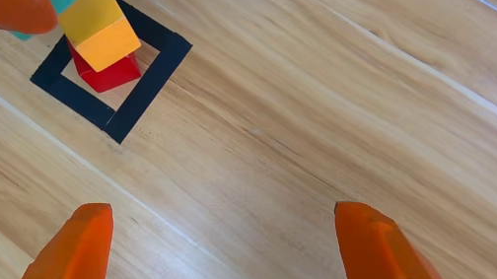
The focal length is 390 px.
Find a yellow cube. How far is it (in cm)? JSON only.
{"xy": [94, 23], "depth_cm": 24.3}
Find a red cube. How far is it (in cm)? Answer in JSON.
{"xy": [124, 72], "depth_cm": 30.8}
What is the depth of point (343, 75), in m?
0.305
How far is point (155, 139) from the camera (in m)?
0.317
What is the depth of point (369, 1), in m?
0.308
